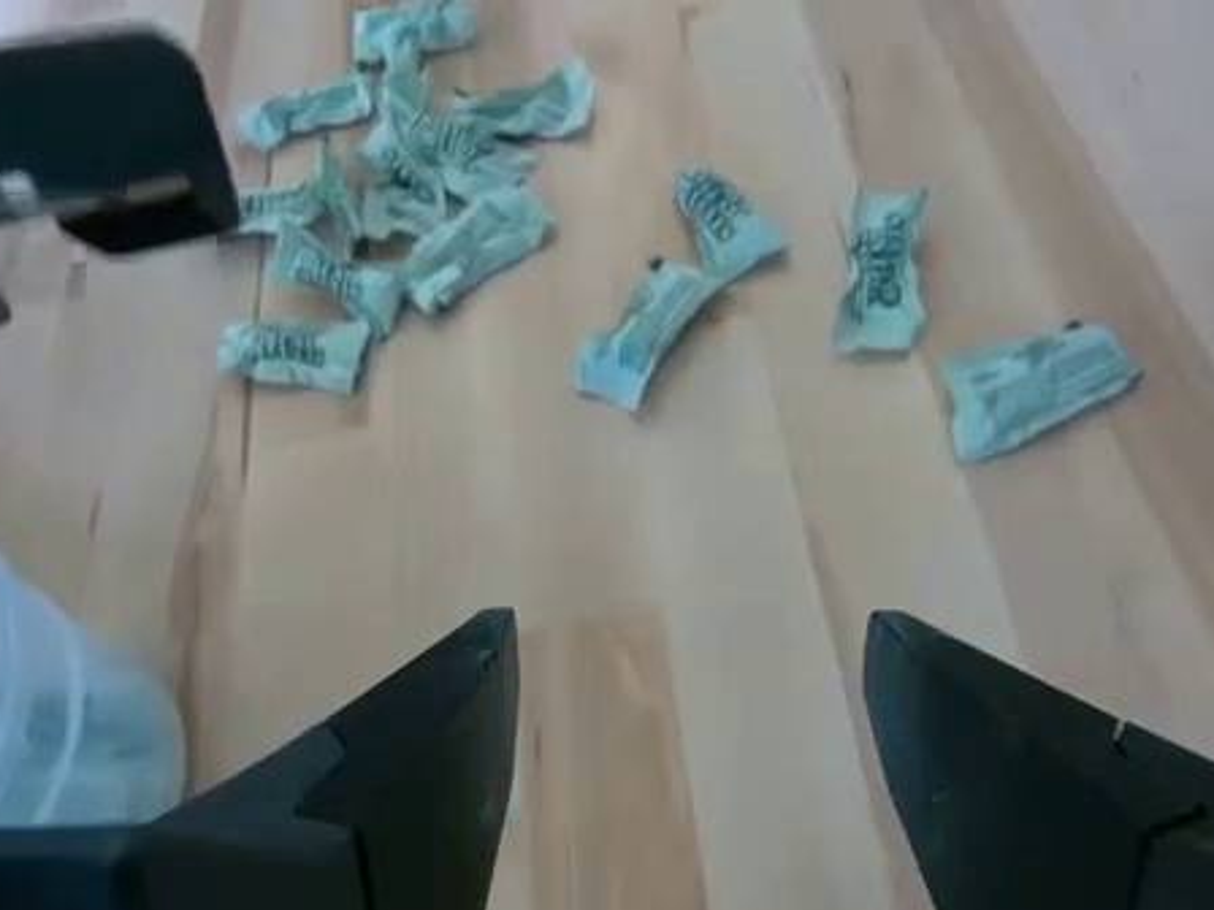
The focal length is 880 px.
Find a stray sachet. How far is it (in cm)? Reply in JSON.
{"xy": [1025, 383], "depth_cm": 24.6}
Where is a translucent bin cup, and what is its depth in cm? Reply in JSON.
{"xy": [79, 743], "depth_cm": 19.7}
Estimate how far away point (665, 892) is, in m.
0.214
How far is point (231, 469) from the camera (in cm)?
29.5
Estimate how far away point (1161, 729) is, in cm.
20.9
